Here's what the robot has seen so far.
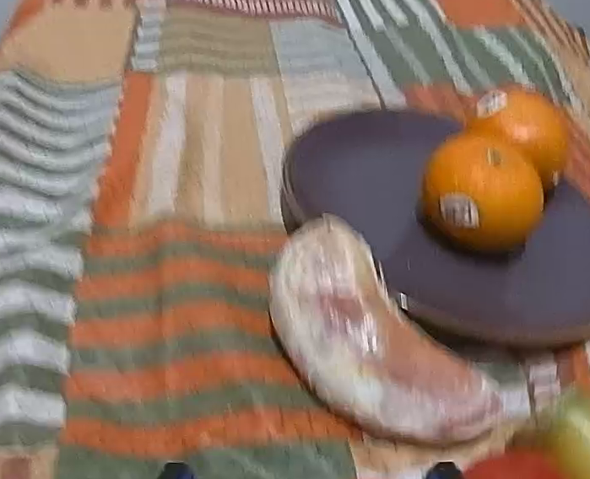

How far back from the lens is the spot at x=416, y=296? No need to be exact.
21 cm
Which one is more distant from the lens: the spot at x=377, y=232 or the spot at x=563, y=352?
the spot at x=377, y=232
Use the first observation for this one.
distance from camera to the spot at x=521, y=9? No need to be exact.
55 cm
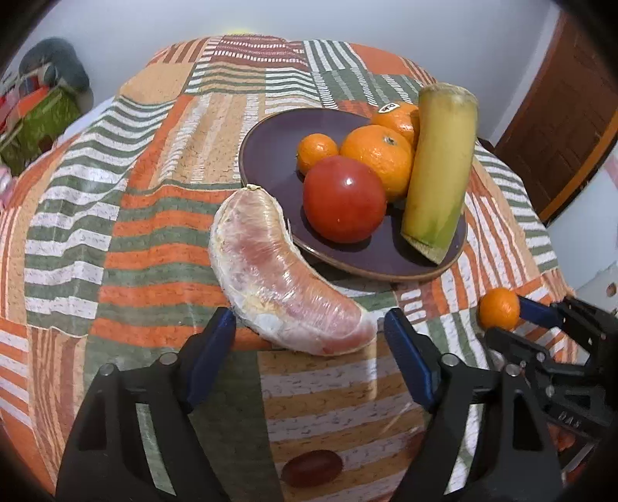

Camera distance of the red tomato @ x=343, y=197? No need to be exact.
12 cm
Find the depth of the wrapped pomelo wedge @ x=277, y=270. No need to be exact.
11 cm
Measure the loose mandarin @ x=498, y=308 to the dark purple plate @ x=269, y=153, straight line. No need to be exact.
21 cm
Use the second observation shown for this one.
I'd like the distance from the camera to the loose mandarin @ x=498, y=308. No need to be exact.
13 cm
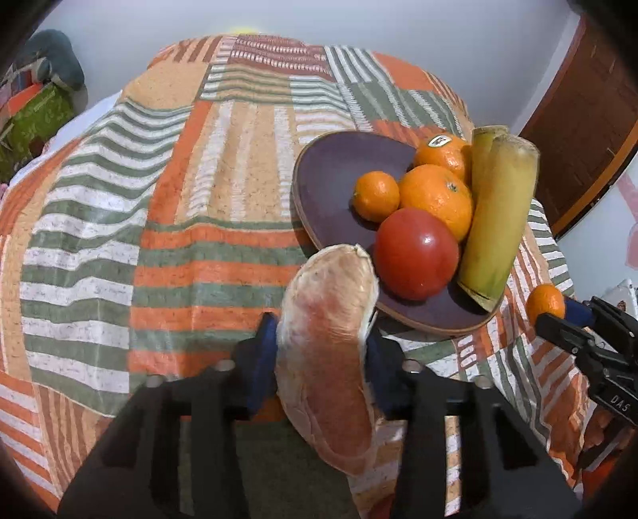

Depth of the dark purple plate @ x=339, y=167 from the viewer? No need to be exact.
18 cm
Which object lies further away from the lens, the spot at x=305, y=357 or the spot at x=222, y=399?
the spot at x=305, y=357
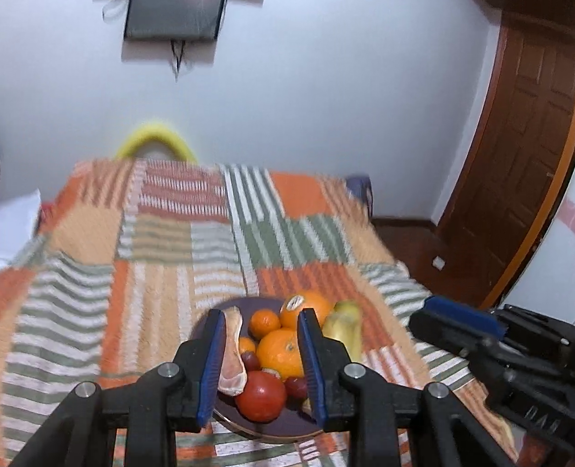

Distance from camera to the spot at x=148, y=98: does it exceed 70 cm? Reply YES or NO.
YES
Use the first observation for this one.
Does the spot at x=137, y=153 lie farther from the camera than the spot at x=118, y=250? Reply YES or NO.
YES
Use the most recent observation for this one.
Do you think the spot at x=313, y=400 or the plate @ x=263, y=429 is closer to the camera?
the spot at x=313, y=400
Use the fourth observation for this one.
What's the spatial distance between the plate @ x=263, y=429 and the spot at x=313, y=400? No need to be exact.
19 cm
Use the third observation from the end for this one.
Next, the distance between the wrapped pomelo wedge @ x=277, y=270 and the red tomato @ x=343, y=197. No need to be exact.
5 cm
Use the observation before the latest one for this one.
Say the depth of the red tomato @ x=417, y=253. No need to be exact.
11 cm
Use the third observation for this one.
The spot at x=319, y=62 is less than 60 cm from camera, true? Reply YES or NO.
YES
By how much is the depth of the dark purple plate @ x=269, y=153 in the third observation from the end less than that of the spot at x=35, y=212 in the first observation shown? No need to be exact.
8 cm
